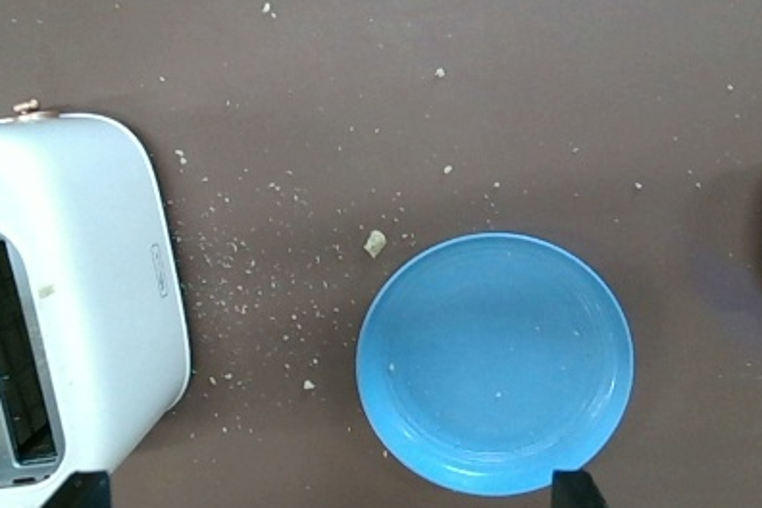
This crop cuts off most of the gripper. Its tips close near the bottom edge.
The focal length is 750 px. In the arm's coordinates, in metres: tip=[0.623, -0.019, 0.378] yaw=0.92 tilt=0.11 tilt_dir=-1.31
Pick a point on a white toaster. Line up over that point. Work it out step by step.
White toaster: at (97, 274)
Spot straight below the gripper: (403, 198)
Error right in the image ~ -0.169 m
Error up in the image ~ -0.021 m
Image right, in the arm's axes = (cos(yaw), sin(yaw)) = (cos(0.92), sin(0.92)) = (0.606, 0.796)
Image up, in the arm's axes = (-sin(yaw), cos(yaw)) = (-0.796, 0.606)
Move = error right * image right + error up * image up = -0.169 * (0.606, 0.796) + (-0.021) * (-0.796, 0.606) = (-0.086, -0.147) m
Goal = tip + move = (0.623, -0.019) + (-0.086, -0.147) = (0.537, -0.166) m
Distance to move = sqrt((-0.086)**2 + (-0.147)**2) = 0.170 m
Lined up before the move (within 0.02 m)? 0.170 >= 0.02, so no
